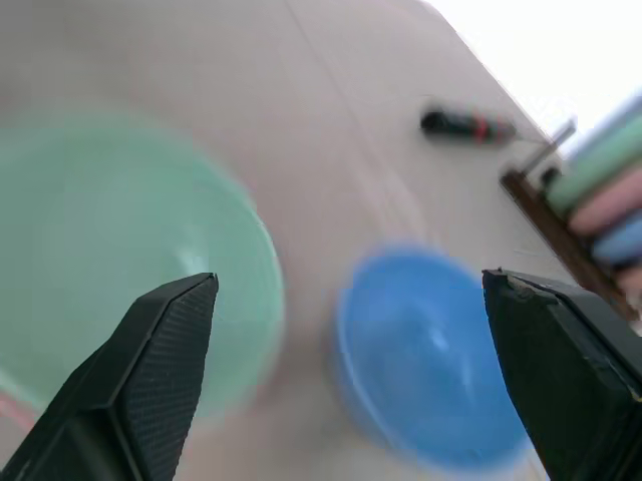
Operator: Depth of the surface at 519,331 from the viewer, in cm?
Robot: 8.3 centimeters
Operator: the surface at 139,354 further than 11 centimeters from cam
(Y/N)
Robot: N
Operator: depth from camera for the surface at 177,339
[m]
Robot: 0.075 meters
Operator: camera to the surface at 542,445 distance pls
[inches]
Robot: 2.9 inches
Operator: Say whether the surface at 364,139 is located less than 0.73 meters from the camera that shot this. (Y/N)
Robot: Y
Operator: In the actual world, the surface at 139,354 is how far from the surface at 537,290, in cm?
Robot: 7.5 centimeters
